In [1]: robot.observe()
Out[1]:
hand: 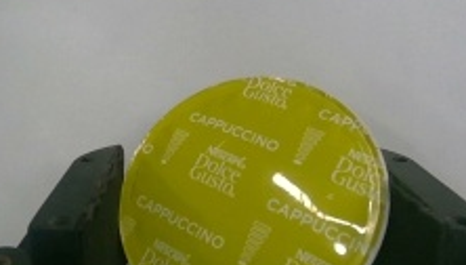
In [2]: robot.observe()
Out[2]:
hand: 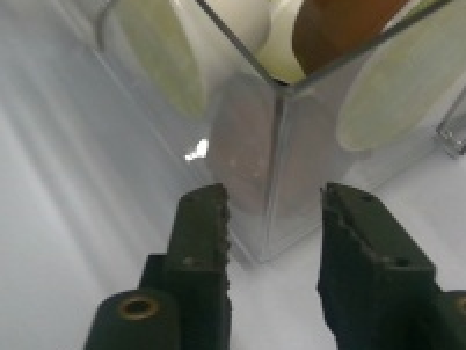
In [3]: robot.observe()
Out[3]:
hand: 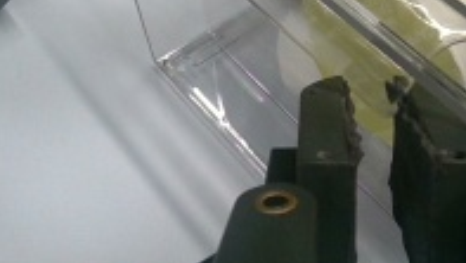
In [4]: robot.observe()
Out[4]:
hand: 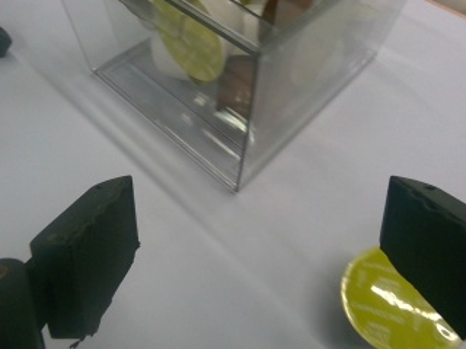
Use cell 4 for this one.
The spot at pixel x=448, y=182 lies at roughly 220 mm from the camera.
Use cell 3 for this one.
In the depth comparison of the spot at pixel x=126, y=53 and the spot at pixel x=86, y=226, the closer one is the spot at pixel x=86, y=226.
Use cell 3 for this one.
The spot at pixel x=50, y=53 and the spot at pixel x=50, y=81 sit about 15 mm from each other.
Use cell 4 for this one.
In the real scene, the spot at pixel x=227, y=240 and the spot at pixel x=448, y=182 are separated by 159 mm, point to point.
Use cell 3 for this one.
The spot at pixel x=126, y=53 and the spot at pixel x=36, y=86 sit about 36 mm from each other.
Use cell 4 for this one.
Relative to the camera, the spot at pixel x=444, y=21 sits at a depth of 313 mm.
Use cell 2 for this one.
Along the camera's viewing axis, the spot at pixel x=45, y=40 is 236 mm out.
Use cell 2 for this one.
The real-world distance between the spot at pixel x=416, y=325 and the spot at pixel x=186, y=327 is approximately 34 mm.
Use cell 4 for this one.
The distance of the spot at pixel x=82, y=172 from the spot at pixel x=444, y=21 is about 360 mm.
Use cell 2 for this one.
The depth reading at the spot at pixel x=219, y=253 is 80 mm.
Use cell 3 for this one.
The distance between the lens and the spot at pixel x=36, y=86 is 218 mm.
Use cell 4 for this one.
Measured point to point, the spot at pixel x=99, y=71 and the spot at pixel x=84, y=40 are 35 mm apart.
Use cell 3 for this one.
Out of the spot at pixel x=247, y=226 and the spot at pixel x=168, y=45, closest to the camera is the spot at pixel x=247, y=226.
